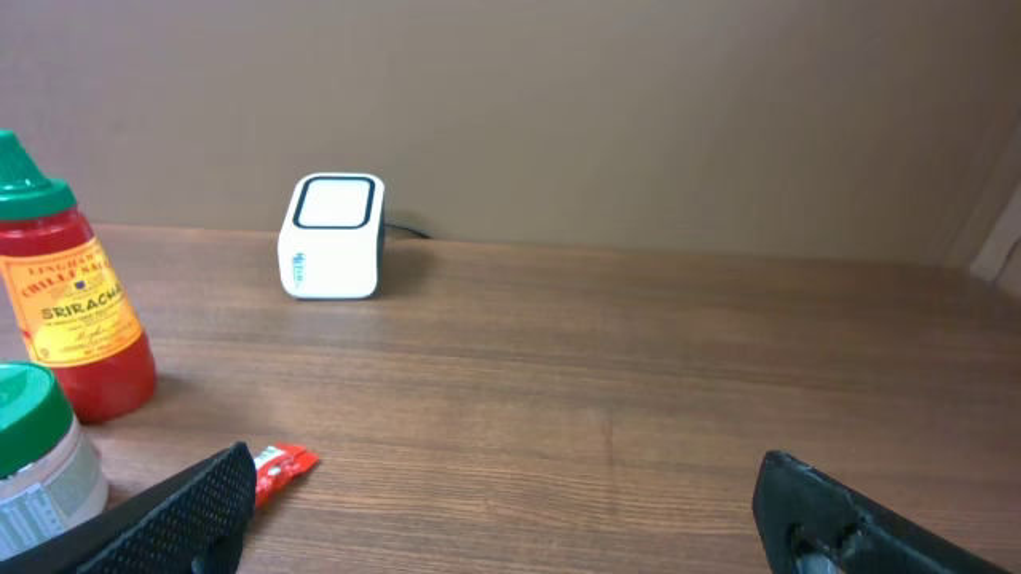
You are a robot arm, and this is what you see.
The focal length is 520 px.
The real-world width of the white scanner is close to 92 mm.
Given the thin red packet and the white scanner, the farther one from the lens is the white scanner.
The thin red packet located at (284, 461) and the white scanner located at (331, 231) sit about 232 mm from each other.
